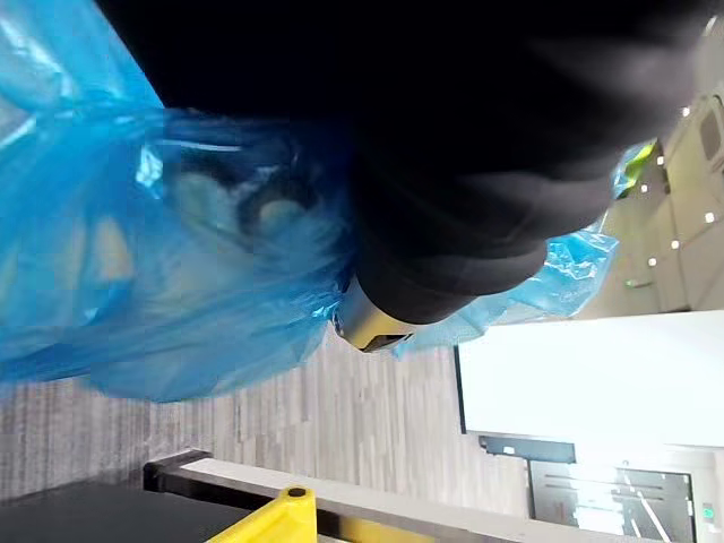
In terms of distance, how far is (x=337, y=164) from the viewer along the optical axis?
8.3 cm

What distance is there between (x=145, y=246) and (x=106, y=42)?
2.31 inches

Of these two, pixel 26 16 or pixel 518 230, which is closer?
pixel 518 230

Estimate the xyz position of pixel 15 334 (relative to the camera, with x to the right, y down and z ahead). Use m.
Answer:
(-0.102, 0.015, 0.097)

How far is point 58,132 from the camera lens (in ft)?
0.304

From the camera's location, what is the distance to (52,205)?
0.301 ft

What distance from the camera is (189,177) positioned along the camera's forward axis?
3.36 inches

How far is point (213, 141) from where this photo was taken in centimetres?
8.3

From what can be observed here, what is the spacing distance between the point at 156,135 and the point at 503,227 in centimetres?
8.7

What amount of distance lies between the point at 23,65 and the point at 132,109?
0.032 m

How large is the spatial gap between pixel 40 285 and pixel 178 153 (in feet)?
0.183

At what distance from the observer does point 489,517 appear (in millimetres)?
404

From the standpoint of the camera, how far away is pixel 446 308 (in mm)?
88

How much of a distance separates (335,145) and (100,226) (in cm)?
6.9

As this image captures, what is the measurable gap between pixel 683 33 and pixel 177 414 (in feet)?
3.102

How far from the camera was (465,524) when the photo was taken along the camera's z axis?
390mm

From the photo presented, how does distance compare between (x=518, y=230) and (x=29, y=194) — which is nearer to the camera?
(x=518, y=230)

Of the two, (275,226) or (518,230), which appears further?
(275,226)

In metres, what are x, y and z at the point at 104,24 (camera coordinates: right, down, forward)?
(-0.073, -0.071, 0.092)

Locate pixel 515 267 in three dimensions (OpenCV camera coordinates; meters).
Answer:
(0.031, -0.003, 0.072)

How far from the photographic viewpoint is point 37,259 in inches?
3.65
